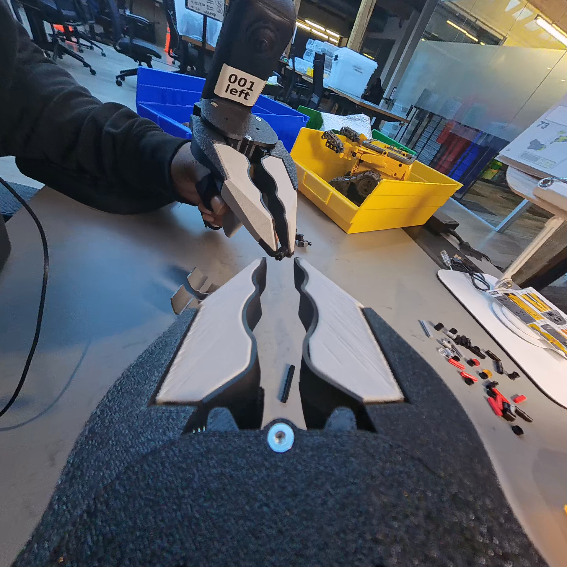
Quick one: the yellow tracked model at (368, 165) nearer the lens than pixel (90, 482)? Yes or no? No.
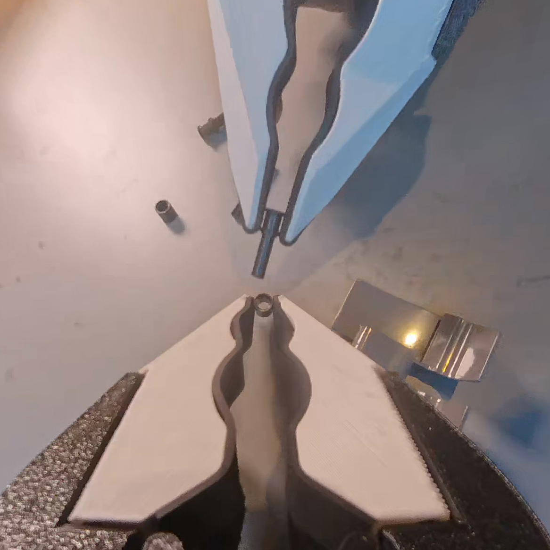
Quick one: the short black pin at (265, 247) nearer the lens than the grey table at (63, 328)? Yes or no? Yes.
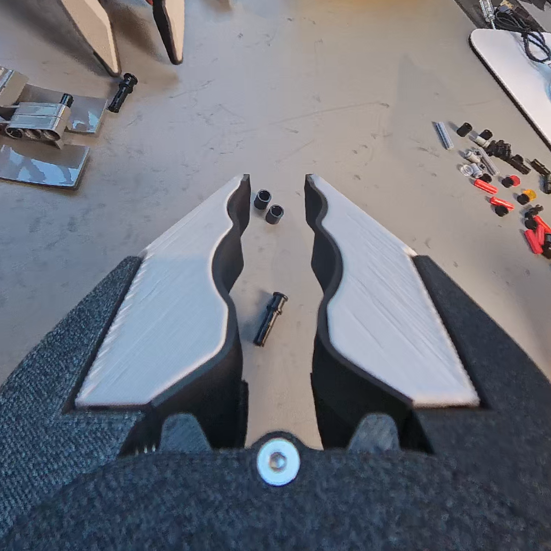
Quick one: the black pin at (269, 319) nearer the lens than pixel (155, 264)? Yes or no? No.
